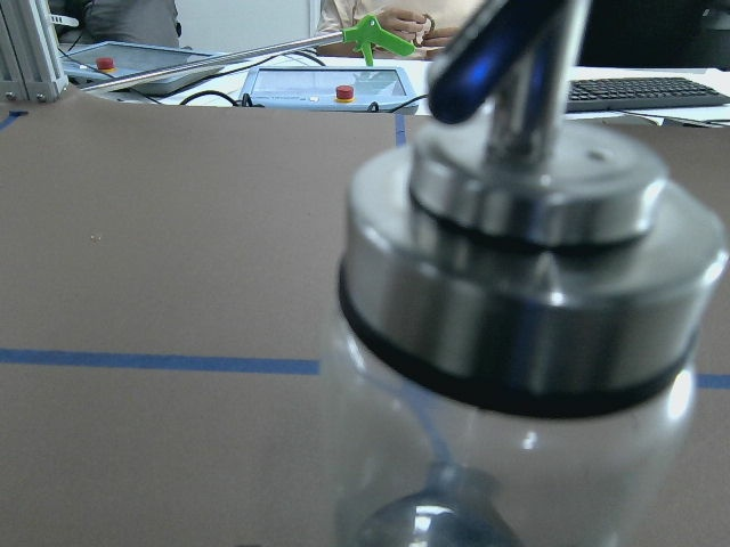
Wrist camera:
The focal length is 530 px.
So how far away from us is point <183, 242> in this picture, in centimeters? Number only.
36.5
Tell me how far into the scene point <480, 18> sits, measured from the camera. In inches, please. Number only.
6.0
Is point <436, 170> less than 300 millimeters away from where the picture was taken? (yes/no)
yes
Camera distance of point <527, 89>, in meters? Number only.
0.181
